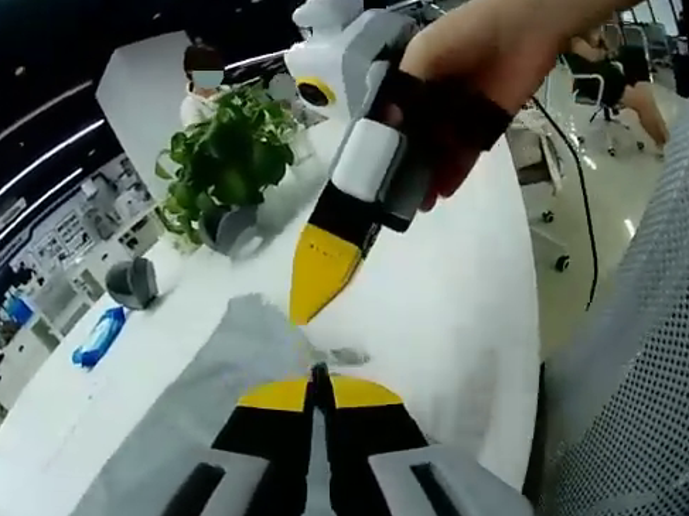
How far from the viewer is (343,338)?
11.30 inches

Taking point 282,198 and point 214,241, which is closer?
point 214,241

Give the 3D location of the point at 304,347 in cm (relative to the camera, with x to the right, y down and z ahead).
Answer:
(-4.0, 9.2, 29.7)

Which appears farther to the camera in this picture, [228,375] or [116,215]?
[116,215]

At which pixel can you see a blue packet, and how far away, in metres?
[101,335], 0.482 metres

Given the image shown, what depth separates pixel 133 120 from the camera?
2.56 meters

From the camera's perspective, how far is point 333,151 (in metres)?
0.91

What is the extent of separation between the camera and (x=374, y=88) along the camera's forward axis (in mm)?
123

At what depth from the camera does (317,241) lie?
0.428ft

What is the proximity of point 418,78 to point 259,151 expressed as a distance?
0.52 m

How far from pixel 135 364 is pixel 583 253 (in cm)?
164.8

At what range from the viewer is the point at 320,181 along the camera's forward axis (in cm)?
70.8

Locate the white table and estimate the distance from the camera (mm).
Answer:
[454, 297], 269 mm

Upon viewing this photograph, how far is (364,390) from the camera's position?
95 millimetres

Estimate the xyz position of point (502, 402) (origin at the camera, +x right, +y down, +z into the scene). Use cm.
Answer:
(11.2, 10.3, 17.1)

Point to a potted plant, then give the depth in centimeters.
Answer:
(228, 164), 53.9 centimeters

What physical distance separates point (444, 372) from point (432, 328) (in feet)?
0.16

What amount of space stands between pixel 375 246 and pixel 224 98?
0.47m

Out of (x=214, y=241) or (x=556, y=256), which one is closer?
(x=214, y=241)

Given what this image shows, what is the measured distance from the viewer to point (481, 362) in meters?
0.20

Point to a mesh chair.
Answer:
[682,348]

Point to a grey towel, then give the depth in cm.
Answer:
(157, 440), 24.3 cm
